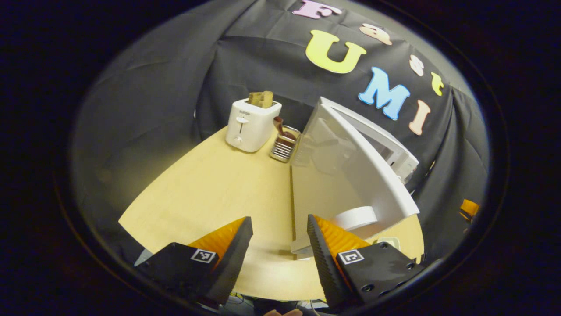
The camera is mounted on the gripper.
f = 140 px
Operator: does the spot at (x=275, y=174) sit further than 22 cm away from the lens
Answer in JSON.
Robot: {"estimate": true}
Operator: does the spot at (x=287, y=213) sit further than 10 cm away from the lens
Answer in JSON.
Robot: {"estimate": true}
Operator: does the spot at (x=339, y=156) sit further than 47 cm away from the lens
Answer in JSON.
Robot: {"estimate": false}
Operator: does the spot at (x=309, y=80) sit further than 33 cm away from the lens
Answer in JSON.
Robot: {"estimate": true}
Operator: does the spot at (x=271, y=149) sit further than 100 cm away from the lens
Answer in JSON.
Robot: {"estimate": false}
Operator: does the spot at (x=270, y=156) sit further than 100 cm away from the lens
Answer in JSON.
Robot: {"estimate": false}
